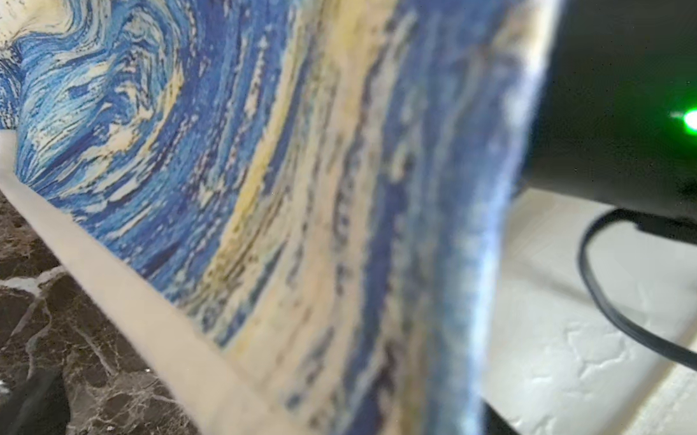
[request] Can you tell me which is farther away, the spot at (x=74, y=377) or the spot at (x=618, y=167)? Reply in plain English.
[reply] The spot at (x=74, y=377) is farther.
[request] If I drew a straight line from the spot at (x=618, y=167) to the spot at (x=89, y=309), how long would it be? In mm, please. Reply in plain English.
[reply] I'd say 232 mm.
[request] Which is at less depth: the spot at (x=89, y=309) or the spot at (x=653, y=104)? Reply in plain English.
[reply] Going with the spot at (x=653, y=104).
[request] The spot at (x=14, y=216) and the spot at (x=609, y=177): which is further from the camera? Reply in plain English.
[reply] The spot at (x=14, y=216) is further.
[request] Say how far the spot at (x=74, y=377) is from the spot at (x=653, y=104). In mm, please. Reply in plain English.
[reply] The distance is about 245 mm.
